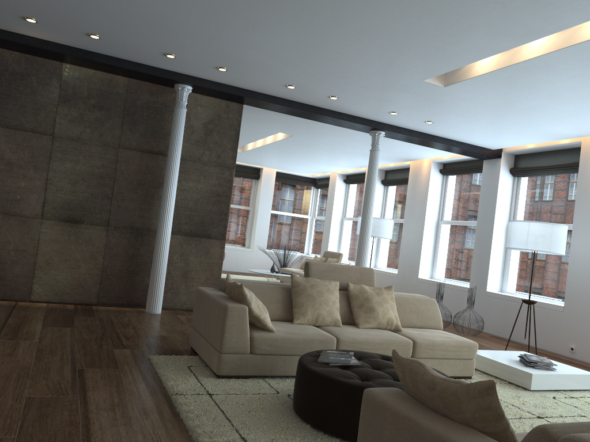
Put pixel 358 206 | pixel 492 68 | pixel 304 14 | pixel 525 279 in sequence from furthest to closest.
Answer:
pixel 358 206 > pixel 525 279 > pixel 492 68 > pixel 304 14

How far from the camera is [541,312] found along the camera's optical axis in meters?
7.40

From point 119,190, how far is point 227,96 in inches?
72.9

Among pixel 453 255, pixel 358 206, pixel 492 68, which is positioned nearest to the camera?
pixel 492 68

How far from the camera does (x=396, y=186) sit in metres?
11.7

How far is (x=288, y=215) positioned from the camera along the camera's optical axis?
15131 mm

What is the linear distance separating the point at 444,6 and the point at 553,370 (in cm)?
357

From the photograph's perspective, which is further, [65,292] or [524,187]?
[524,187]

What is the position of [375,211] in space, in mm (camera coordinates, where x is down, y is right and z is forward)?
(-223, 1889, 12006)

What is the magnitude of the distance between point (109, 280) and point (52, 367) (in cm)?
279

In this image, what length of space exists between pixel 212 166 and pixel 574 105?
4.43 m

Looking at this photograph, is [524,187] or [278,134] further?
[278,134]

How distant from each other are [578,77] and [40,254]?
6121 mm

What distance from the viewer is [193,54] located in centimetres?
557

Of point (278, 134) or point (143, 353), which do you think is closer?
point (143, 353)

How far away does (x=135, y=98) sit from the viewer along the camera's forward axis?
6.50 metres

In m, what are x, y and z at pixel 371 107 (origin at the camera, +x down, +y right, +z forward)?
(-1.51, 1.01, 6.77)

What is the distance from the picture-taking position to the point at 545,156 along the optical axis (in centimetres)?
802

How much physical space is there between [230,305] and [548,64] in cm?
354

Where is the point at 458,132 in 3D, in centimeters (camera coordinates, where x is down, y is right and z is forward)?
(-131, 241, 751)

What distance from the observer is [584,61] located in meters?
4.46

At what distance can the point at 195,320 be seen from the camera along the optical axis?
15.3ft

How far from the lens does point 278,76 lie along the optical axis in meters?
5.96
